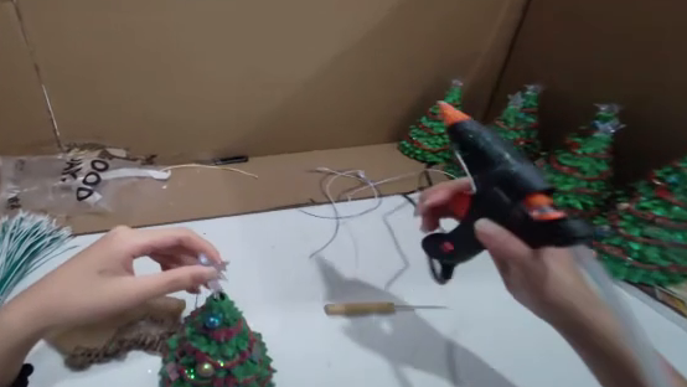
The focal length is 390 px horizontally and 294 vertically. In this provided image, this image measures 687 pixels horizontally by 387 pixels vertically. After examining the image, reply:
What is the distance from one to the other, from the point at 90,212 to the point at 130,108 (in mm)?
221

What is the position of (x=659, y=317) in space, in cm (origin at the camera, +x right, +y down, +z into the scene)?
(30.2, 15.8, 59.0)

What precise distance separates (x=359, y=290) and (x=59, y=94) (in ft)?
1.711

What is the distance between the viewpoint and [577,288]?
0.925ft

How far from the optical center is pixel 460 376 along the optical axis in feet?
1.509

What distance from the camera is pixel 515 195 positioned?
0.864ft

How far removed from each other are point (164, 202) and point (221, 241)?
0.123 m

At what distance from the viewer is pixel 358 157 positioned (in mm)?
769

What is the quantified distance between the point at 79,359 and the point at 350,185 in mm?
473

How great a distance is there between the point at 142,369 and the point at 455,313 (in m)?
0.330

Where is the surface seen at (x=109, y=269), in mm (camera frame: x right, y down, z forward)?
(-137, 64, 218)

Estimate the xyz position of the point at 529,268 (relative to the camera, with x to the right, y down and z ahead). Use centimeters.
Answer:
(9.2, 5.0, 27.6)

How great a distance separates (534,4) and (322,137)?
416 mm

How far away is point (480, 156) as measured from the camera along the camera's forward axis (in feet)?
0.889

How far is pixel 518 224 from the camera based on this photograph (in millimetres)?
264

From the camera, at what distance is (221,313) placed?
275 millimetres

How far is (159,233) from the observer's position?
0.789 feet

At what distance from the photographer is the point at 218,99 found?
591 millimetres
